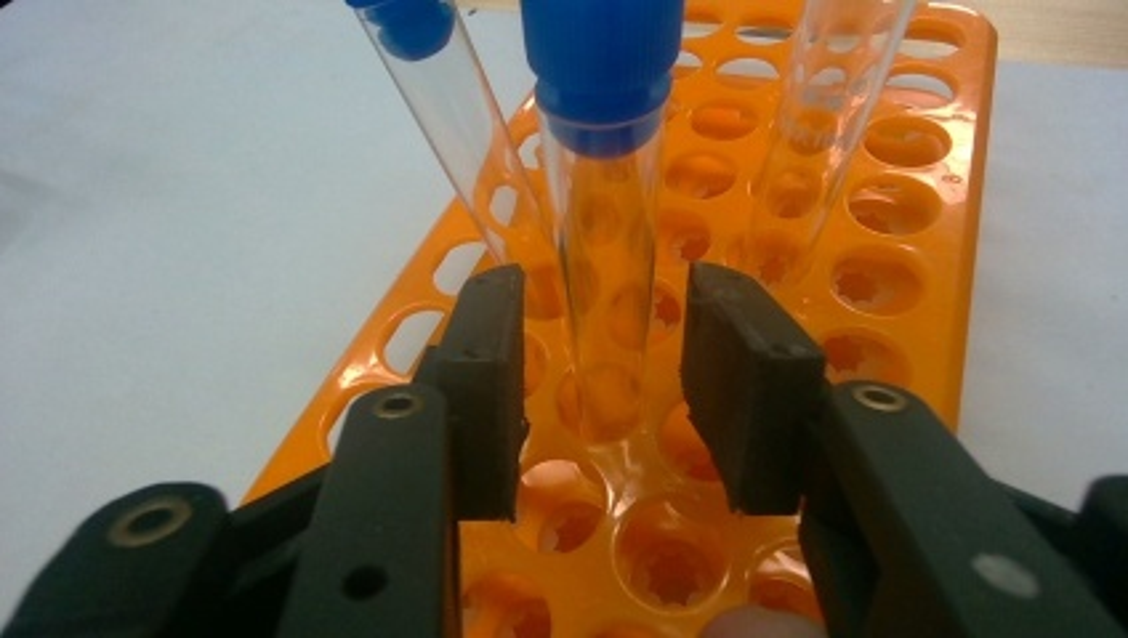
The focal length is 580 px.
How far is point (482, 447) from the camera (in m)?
0.07
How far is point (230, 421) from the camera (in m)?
0.19
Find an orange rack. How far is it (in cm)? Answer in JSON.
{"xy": [623, 559], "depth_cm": 10.0}
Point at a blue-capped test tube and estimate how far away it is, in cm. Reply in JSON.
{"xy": [416, 33], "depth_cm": 8.7}
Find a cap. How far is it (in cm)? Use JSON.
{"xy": [599, 43], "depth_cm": 4.7}
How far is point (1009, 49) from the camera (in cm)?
25.9
